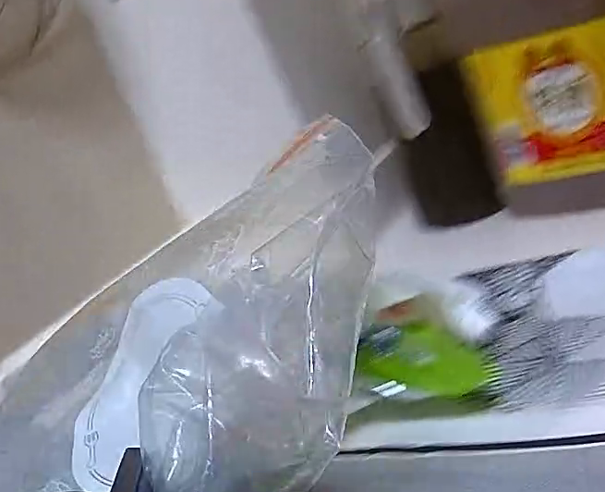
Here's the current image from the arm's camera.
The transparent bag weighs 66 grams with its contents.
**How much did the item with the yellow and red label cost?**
I can't tell its price from the photo.

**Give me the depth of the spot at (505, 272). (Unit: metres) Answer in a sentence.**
The depth is 0.372 m.

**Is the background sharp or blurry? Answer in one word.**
Blurry

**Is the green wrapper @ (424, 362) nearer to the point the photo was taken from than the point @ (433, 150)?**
Yes

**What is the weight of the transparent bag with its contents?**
It weighs 66 grams with its contents.

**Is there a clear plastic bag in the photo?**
Yes, a clear plastic bag is in the foreground.

